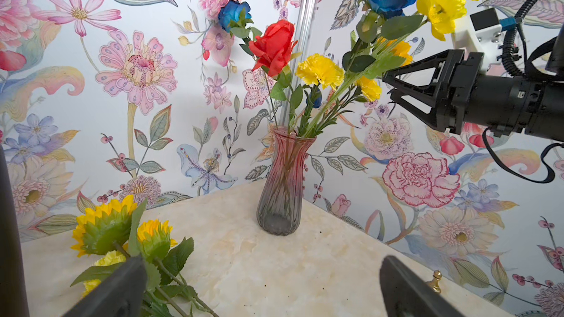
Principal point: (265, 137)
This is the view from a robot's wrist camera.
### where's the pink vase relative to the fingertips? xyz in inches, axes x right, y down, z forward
[1.4, 3.7, 16.8]

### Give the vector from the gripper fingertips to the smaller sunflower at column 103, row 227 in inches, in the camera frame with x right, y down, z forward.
[-8.5, 2.6, 9.0]

